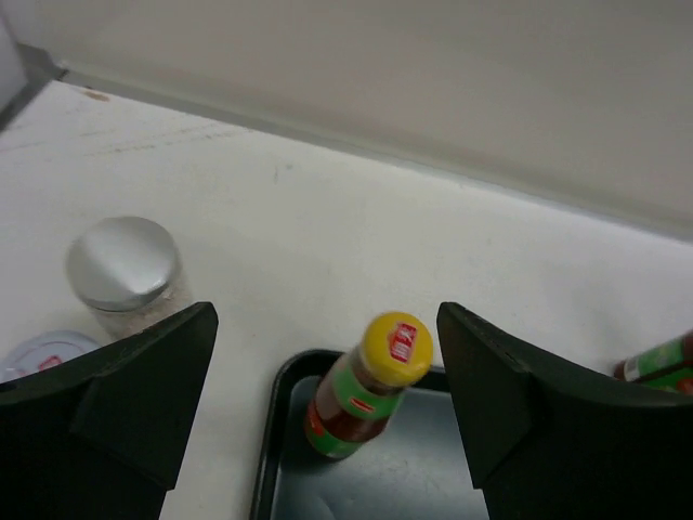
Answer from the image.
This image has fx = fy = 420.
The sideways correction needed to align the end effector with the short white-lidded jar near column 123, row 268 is 113 millimeters left.
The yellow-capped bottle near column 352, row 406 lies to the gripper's right.
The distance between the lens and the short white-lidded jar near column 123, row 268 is 231 millimeters.
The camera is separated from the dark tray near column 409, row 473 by 341 millimeters.
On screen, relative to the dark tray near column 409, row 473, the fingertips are higher.
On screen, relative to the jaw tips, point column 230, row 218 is higher.
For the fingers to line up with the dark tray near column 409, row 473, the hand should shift 63 millimeters right.
